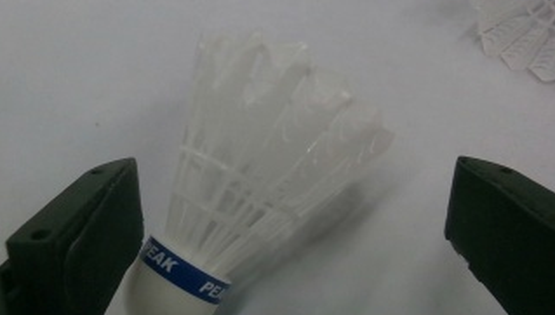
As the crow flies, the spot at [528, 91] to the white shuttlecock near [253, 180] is 14 cm.
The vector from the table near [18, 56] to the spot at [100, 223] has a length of 14 cm.
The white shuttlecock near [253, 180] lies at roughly 9 cm from the camera.
